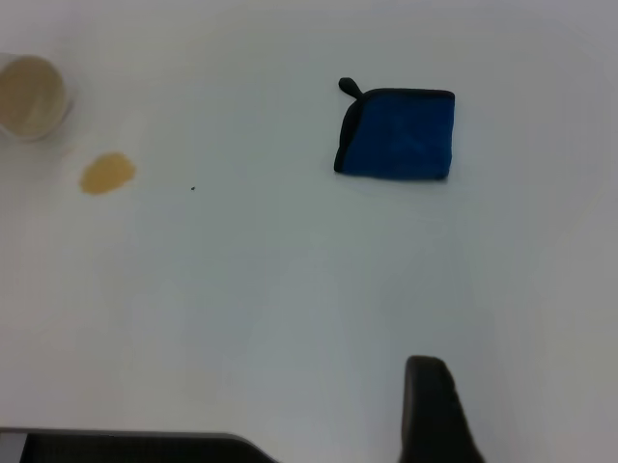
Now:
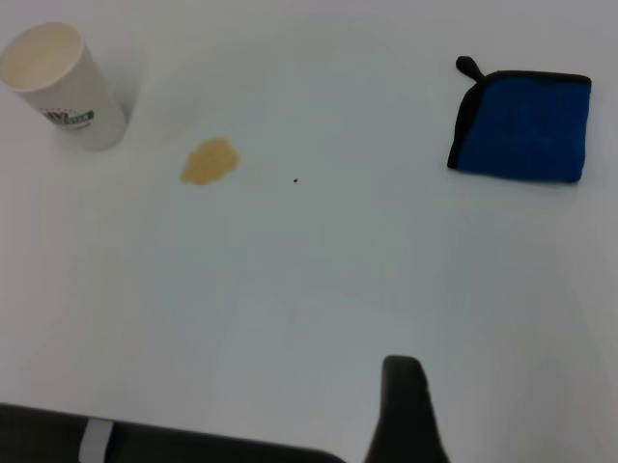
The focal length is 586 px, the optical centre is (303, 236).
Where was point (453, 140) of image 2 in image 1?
[338, 147]
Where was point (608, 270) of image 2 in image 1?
[476, 253]
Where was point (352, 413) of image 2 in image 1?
[250, 396]
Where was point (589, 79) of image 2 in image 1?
[453, 94]
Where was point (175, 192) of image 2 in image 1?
[71, 202]
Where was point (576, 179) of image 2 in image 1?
[445, 176]
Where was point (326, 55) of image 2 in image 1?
[221, 77]
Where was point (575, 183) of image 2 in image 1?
[443, 179]
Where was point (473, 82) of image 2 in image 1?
[354, 99]
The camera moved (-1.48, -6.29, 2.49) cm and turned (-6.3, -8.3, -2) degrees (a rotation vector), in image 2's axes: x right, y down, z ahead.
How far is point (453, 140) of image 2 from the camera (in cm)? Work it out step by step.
Match in image 1: (338, 147)
Lens distortion: small
With the camera's turn undone = (338, 147) rotated by (6.3, 8.3, 2) degrees = (431, 80)
Disparity in y = 80 - 140 = -60 px
Pixels from centre = 80 - 236 = -156 px
Depth = (focal length × move down - pixels from centre × move ahead) / disparity = (586 × (-6.29) - (-156) × 2.49) / (-60) = (-3685.94 - (-388.44)) / (-60) = -3297.5 / (-60) = 55.0 cm
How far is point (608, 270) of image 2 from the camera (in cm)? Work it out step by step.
Match in image 1: (476, 253)
Lens distortion: small
With the camera's turn undone = (476, 253) rotated by (6.3, 8.3, 2) degrees = (574, 195)
Disparity in y = 195 - 270 = -75 px
Pixels from centre = 195 - 236 = -41 px
Depth = (focal length × move down - pixels from centre × move ahead) / disparity = (586 × (-6.29) - (-41) × 2.49) / (-75) = (-3685.94 - (-102.09)) / (-75) = -3583.85 / (-75) = 47.8 cm
